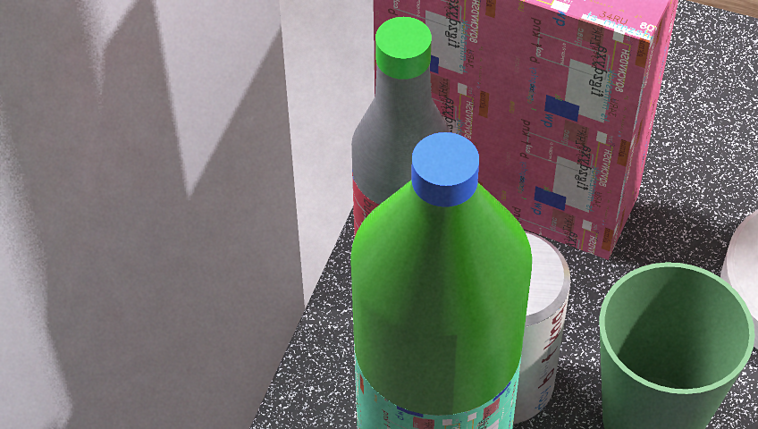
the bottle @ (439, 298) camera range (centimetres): 75.1
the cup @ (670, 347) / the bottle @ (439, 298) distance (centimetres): 27.9
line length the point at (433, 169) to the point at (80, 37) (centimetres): 37.8
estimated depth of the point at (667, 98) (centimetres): 114.4
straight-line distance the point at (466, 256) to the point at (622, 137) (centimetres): 25.1
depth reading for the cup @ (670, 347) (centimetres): 98.4
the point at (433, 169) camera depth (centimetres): 71.8
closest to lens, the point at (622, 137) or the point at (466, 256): point at (466, 256)
